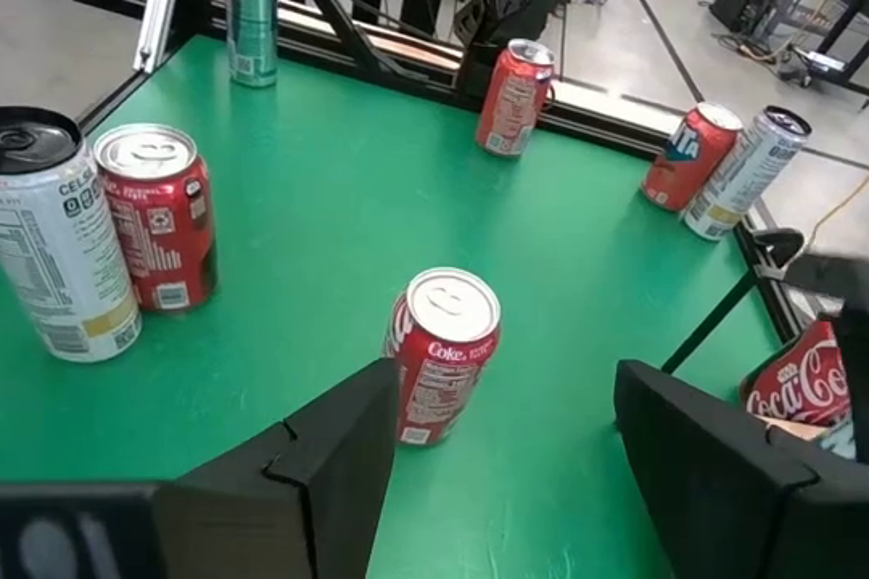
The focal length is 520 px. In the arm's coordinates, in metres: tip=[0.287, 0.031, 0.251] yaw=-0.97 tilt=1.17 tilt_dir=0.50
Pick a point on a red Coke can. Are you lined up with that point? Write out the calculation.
Red Coke can: at (443, 354)
Where the gripper would land if lowered straight down: below the image
Offset right in the image ≈ 0.011 m
Offset up in the image ≈ 0.115 m
Image right, in the arm's axes = (cos(yaw), sin(yaw)) = (cos(-0.97), sin(-0.97)) = (0.565, -0.825)
Image up, in the arm's axes = (-sin(yaw), cos(yaw)) = (0.825, 0.565)
Move = offset right · image right + offset up · image up = 0.011 · (0.565, -0.825) + 0.115 · (0.825, 0.565) = (0.101, 0.056) m
Goal = tip + move = (0.287, 0.031) + (0.101, 0.056) = (0.388, 0.087) m
Length of the move = √(0.101² + 0.056²) = 0.115 m
Lined up (within 0.02 m)? 0.115 ≥ 0.02, so no
